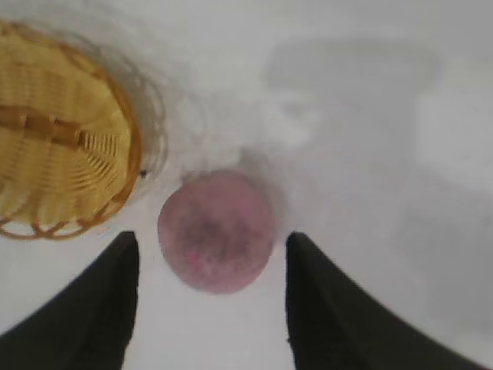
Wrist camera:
In order to be centred horizontally, the basket at (23,129) would have to be shifted to the right.
Toward the basket at (23,129), the peach must move in the image in this vertical direction: up.
For the peach to get to the basket at (23,129), it must be dragged across the image to the left.
